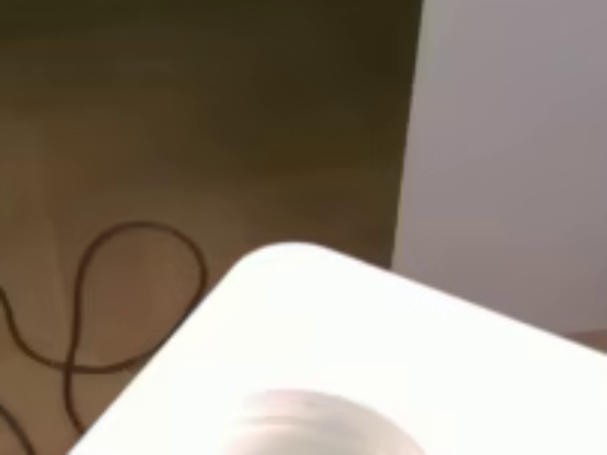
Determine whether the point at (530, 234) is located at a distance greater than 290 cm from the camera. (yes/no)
no
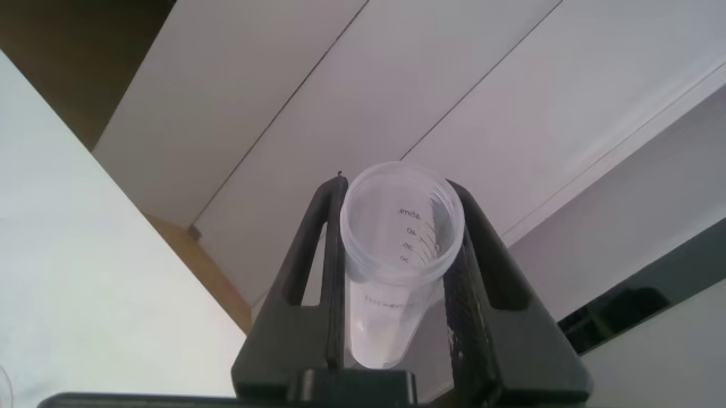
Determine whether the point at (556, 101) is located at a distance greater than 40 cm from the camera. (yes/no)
yes
